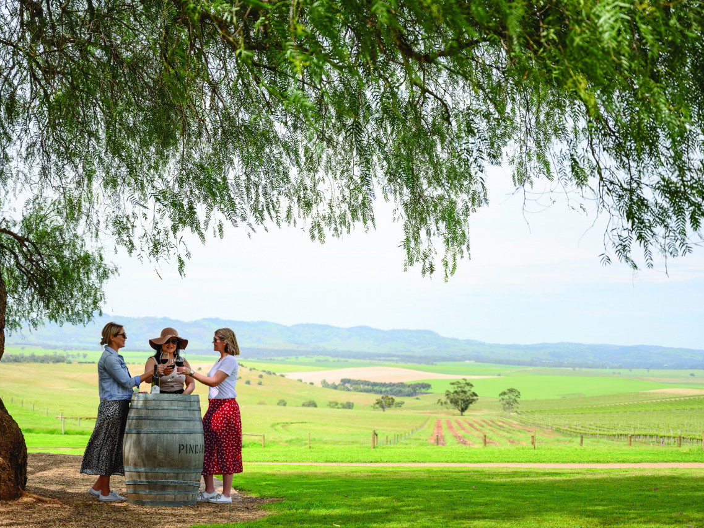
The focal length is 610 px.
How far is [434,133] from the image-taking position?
5.88 metres

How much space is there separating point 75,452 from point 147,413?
11491 millimetres

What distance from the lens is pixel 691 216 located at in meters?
4.28

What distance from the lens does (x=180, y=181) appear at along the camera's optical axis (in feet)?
21.3

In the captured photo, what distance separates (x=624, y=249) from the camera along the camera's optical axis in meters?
4.63

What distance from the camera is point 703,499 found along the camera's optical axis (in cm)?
824

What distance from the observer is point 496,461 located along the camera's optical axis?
741 inches

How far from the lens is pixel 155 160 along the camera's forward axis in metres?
7.30

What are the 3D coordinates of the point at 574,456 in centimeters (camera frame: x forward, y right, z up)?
(1985, 714, -617)

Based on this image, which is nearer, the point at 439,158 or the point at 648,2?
the point at 648,2

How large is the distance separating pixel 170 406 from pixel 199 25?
3.56m

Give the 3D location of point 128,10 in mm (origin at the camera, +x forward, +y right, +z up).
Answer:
(6984, -2556, 2902)

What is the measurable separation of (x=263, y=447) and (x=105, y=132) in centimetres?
1950

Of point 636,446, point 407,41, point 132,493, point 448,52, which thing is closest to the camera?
point 448,52

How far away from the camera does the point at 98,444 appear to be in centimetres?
605

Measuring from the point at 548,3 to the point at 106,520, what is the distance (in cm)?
530

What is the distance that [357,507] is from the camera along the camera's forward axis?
22.7ft

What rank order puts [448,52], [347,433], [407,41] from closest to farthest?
[448,52] → [407,41] → [347,433]

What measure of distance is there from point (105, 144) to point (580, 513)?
280 inches

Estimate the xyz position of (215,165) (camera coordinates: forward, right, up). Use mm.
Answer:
(6542, -1454, 1050)

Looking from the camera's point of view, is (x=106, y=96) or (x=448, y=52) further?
(x=106, y=96)

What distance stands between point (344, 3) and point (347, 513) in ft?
16.9

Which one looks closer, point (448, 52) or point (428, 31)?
point (428, 31)
